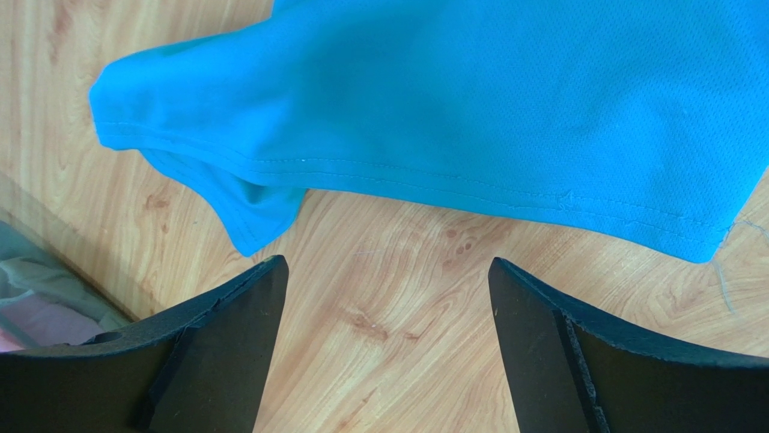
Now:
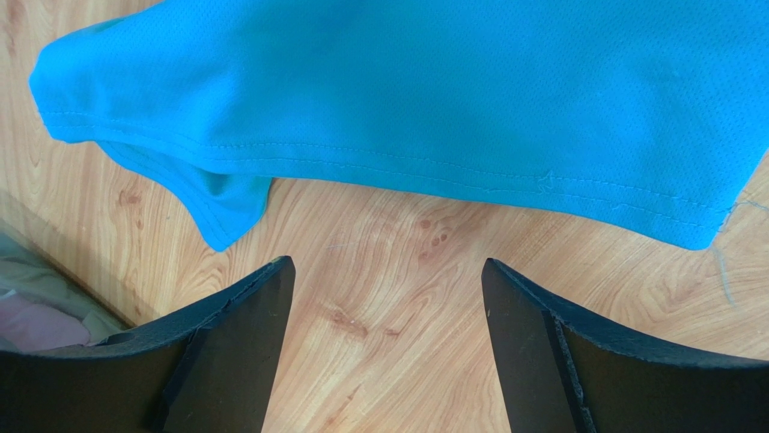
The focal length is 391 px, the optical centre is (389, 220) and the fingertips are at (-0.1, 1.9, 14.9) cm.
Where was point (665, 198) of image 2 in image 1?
[672, 217]
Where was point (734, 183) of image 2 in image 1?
[733, 206]
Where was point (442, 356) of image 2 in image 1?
[459, 360]
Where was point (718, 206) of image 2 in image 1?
[719, 225]
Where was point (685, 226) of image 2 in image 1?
[690, 242]
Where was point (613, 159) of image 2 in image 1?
[630, 179]
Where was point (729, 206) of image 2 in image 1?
[728, 225]
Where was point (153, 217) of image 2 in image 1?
[180, 221]
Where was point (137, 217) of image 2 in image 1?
[163, 221]
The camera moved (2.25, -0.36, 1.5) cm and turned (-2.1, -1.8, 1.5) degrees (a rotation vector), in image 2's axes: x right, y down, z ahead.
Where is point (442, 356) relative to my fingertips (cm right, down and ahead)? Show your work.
Match in image 1: (459, 360)
Lens distortion: small
Without the rotation = (459, 360) rotated by (2.1, 1.8, -1.5) degrees = (474, 343)
Disparity in x = 474 - 442 = 32 px
Pixels from centre = 474 - 389 = 85 px
Depth = (focal length * move right - pixels from centre * move ahead) / disparity = (391 * 2.25 - 85 * 1.5) / 32 = (879.75 - 127.5) / 32 = 752.25 / 32 = 23.5 cm
Right of the camera = (x - centre x) * depth / focal length = (442 - 389) * 23.5 / 391 = 3.2 cm
Down from the camera = (y - centre y) * depth / focal length = (356 - 220) * 23.5 / 391 = 8.2 cm
Offset = (right, down, depth) - fingertips = (3.2, 8.2, 23.5) - (-0.1, 1.9, 14.9) = (3.3, 6.3, 8.6) cm
Between the fingers? no
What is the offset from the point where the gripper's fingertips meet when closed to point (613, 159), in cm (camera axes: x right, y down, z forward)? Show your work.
Match in image 1: (630, 179)
Lens distortion: small
Without the rotation = (630, 179) rotated by (2.1, 1.8, -1.5) degrees = (647, 157)
Disparity in x = 647 - 613 = 34 px
Pixels from centre = 647 - 389 = 258 px
Depth = (focal length * move right - pixels from centre * move ahead) / disparity = (391 * 2.25 - 258 * 1.5) / 34 = (879.75 - 387) / 34 = 492.75 / 34 = 14.5 cm
Right of the camera = (x - centre x) * depth / focal length = (613 - 389) * 14.5 / 391 = 8.3 cm
Down from the camera = (y - centre y) * depth / focal length = (159 - 220) * 14.5 / 391 = -2.3 cm
Offset = (right, down, depth) - fingertips = (8.3, -2.3, 14.5) - (-0.1, 1.9, 14.9) = (8.4, -4.2, -0.4) cm
Between the fingers? no
